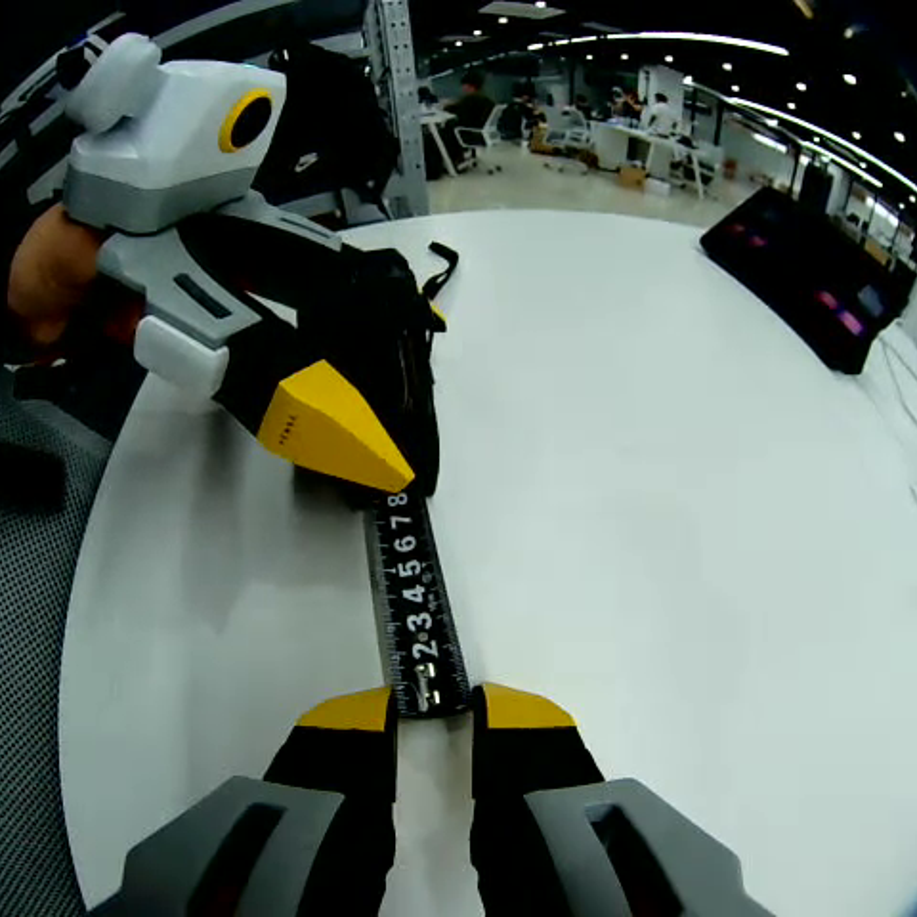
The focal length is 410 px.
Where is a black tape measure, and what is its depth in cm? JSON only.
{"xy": [421, 654], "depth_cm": 11.5}
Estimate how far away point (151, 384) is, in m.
0.260
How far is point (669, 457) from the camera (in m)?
0.170
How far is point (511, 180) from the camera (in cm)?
270.1
